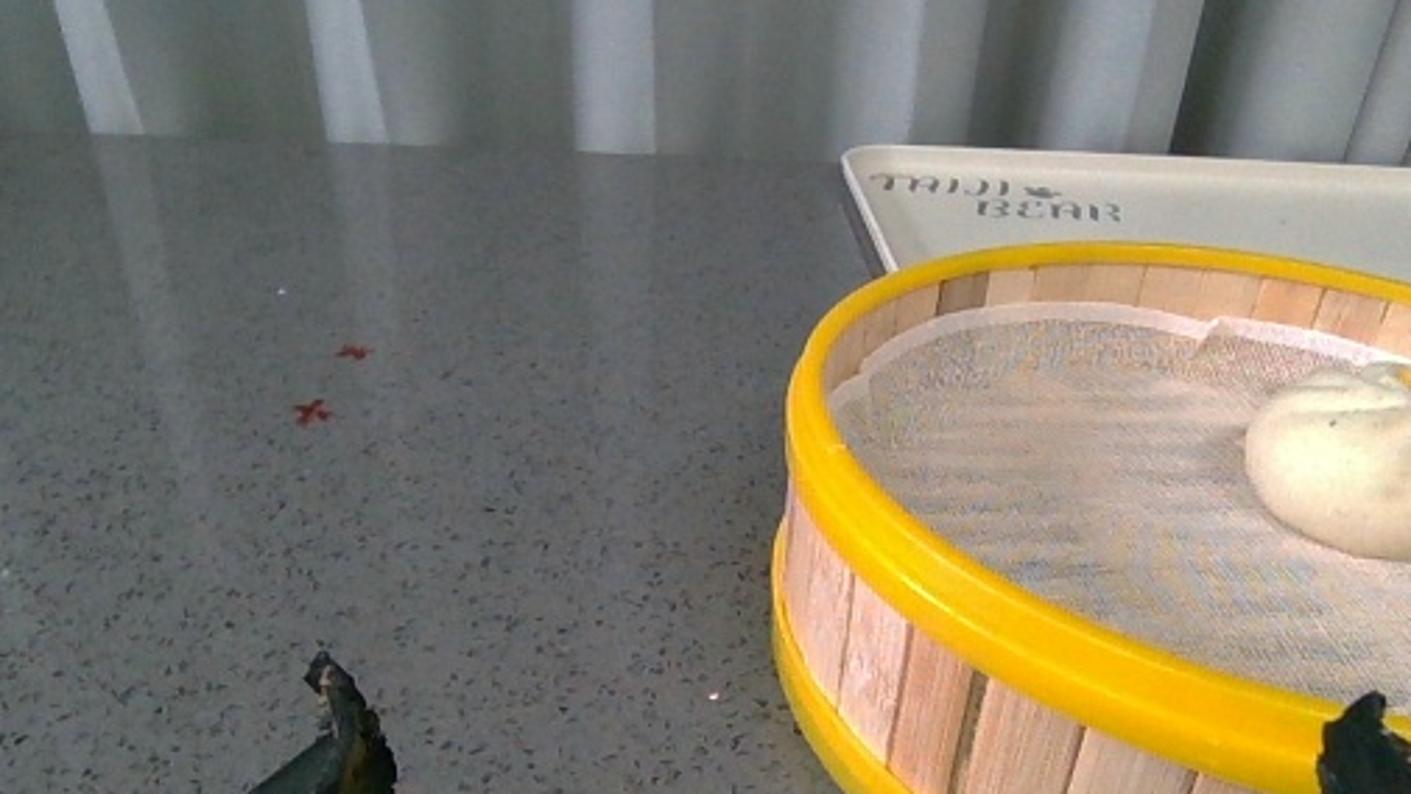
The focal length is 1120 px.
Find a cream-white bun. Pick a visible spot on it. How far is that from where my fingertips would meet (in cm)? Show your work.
Where the fingertips would meet: at (845, 756), depth ≈ 10.2 cm
Cream-white bun: at (1373, 459), depth ≈ 25.9 cm
Forward = object depth - fingertip depth = 25.9 - 10.2 = 15.7 cm
Right of the fingertips ≈ 13.7 cm
Down from the fingertips ≈ -3.6 cm
Total distance = √(forward² + right² + down²) = √(15.7² + 13.7² + (-3.6)²) = 21.1 cm
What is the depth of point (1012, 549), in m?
0.262
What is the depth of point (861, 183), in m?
0.626
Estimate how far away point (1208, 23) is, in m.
0.664
